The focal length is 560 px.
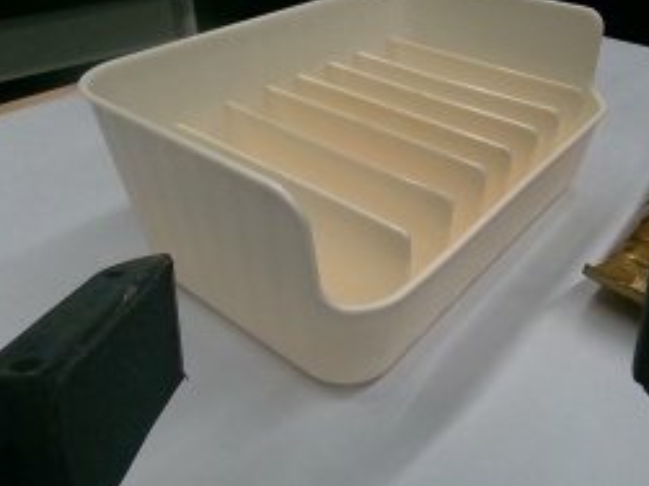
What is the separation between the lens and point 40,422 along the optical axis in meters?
0.063

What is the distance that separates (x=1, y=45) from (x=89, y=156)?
56.56 inches

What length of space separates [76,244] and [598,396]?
0.825 ft

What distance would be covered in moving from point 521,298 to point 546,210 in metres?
0.077

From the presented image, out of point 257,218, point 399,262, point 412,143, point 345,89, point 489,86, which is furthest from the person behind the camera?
point 489,86

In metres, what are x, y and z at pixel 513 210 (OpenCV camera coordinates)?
(0.083, -0.014, 0.243)

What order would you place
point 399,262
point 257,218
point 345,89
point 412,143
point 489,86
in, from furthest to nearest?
point 489,86, point 345,89, point 412,143, point 399,262, point 257,218

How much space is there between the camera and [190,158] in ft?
0.600

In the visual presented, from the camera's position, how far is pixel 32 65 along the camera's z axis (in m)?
1.593

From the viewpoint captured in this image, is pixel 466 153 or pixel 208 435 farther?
pixel 466 153

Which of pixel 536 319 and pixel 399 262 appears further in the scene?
pixel 536 319

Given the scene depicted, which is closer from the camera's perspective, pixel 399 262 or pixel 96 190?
pixel 399 262

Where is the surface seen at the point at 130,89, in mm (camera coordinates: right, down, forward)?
(-79, -63, 235)

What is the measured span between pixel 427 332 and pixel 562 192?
0.133 meters

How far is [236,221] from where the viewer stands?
0.185 m

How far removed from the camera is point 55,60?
162.6 cm

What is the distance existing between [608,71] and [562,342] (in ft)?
1.108

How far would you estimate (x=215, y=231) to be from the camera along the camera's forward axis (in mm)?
201

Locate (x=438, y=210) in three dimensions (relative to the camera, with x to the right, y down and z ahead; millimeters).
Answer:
(43, -12, 211)

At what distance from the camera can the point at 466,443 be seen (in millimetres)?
196

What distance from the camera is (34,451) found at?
6.4 centimetres

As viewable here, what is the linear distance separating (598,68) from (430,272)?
37.8 centimetres

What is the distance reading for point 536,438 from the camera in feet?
0.646
